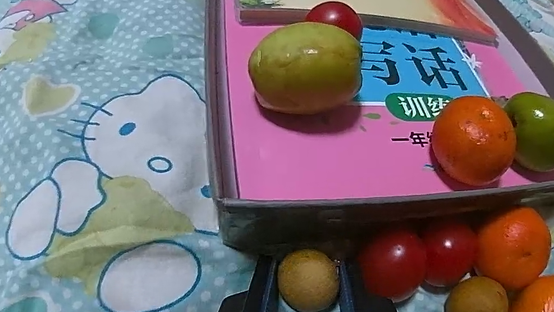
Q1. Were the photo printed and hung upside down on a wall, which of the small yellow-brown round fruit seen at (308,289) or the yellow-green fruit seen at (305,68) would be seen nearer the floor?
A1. The yellow-green fruit.

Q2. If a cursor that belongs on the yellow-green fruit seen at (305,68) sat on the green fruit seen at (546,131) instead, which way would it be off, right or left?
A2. Right.

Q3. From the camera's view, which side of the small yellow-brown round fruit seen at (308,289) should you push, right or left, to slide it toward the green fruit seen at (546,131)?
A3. Left.

